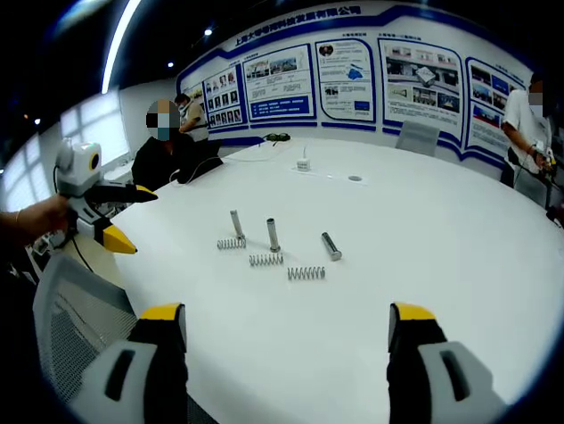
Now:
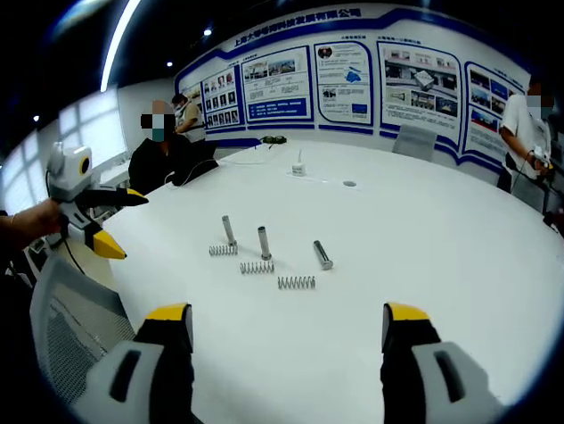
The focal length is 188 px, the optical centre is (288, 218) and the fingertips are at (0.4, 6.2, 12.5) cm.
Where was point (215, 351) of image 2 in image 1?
[216, 348]
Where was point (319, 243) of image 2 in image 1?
[327, 235]
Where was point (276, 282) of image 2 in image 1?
[286, 273]
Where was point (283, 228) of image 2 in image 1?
[291, 222]
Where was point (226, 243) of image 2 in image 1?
[235, 236]
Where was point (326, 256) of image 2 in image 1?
[335, 247]
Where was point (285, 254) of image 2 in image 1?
[294, 246]
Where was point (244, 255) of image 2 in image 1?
[252, 248]
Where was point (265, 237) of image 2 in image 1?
[274, 229]
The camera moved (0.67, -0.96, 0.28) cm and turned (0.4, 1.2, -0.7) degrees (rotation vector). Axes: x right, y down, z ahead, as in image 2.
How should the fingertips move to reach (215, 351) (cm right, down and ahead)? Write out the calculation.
Match in image 1: (216, 348)
Lens distortion: too large to triangulate
Depth by eye ≈ 16.6 cm
Right of the camera ≈ -8.5 cm
Down from the camera ≈ 15.5 cm
Offset = (right, down, depth) - fingertips = (-8.5, 15.5, 16.6) - (0.4, 6.2, 12.5) = (-8.9, 9.3, 4.1) cm
Between the fingers? no
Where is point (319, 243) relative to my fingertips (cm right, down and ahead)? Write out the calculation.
Match in image 1: (327, 235)
Lens distortion: small
Without the rotation = (327, 235) rotated by (-0.4, -1.2, 0.7) degrees = (323, 237)
Parallax in y = 237 - 243 = -6 px, too small to triangulate
Depth by eye ≈ 30.9 cm
Right of the camera = (x - centre x) · depth / focal length = (319 - 288) · 30.9 / 188 = 5.1 cm
Down from the camera = (y - centre y) · depth / focal length = (243 - 218) · 30.9 / 188 = 4.1 cm
Offset = (right, down, depth) - fingertips = (5.1, 4.1, 30.9) - (0.4, 6.2, 12.5) = (4.7, -2.1, 18.4) cm
Between the fingers? no
